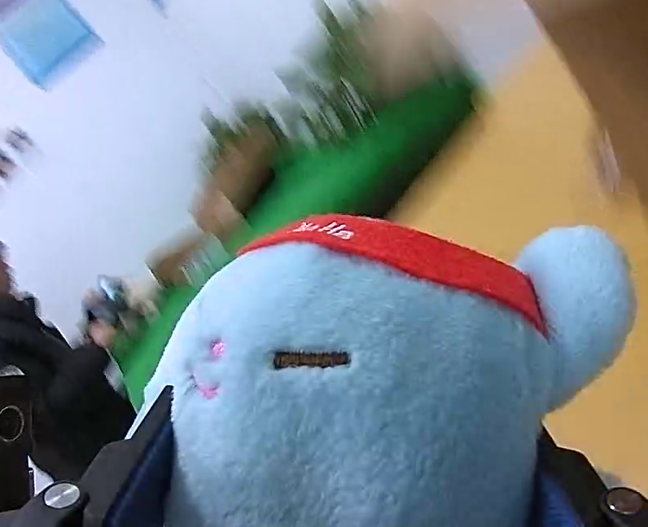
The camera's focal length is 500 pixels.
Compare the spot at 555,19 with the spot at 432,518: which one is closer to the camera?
Out of the spot at 555,19 and the spot at 432,518, closest to the camera is the spot at 432,518.
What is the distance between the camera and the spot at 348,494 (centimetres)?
The distance from the camera to the spot at 348,494 is 8.2 centimeters.
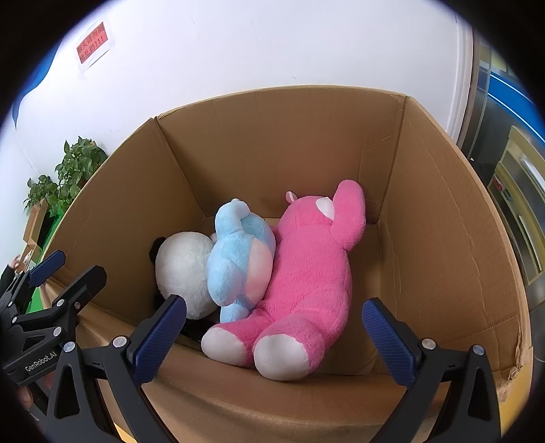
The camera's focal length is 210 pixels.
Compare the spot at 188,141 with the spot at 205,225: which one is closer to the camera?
Out of the spot at 188,141 and the spot at 205,225, closest to the camera is the spot at 188,141.
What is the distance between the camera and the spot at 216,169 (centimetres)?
The distance from the camera to the spot at 216,169 is 36.8 centimeters.
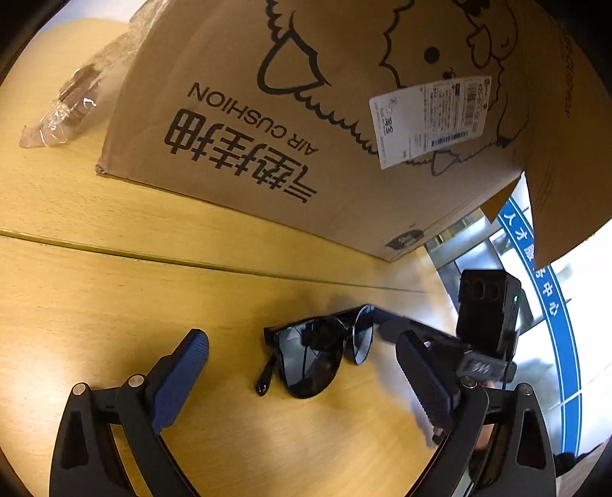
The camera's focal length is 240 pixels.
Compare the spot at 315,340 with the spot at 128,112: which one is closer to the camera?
Out of the spot at 315,340 and the spot at 128,112, closest to the camera is the spot at 128,112.
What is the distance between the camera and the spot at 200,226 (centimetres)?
The distance from the camera to the spot at 200,226 is 15.9 centimeters.
